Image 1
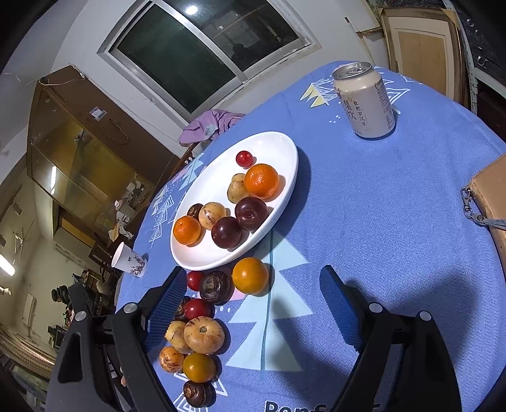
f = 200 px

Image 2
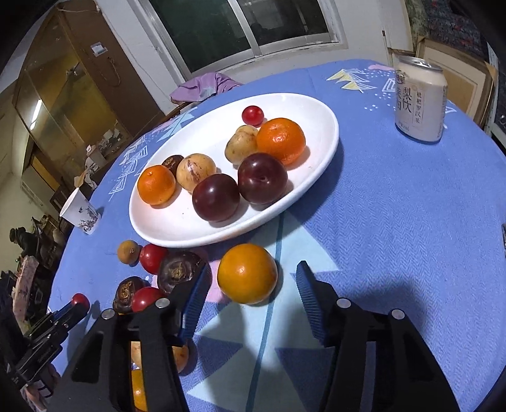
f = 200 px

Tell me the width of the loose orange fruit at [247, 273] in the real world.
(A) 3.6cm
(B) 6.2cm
A

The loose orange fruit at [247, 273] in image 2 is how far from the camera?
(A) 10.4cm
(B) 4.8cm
A

